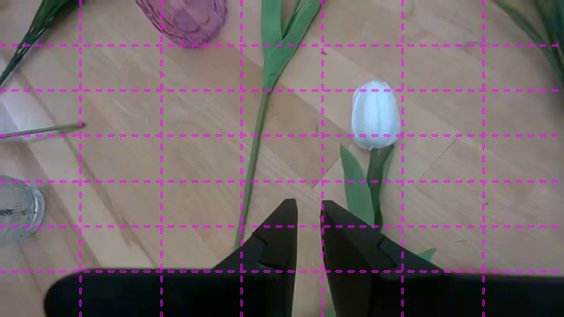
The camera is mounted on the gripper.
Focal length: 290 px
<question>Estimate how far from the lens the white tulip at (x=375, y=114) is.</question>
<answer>Roughly 17.9 cm.</answer>
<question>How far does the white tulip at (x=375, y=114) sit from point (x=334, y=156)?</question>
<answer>Straight line: 4.7 cm.</answer>
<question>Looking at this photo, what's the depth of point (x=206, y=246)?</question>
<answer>Approximately 23.3 cm.</answer>
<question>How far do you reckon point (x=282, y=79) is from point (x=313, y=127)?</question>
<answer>Best guess: 5.0 cm.</answer>
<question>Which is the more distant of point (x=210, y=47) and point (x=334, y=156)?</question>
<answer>Point (x=210, y=47) is the farther one.</answer>
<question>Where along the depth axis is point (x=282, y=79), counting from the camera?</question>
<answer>23.8 cm or so.</answer>
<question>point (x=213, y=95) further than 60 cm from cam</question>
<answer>No</answer>
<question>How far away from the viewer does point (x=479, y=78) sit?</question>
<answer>Somewhere near 19.2 cm.</answer>
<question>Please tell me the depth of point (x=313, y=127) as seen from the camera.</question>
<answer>Around 22.3 cm.</answer>
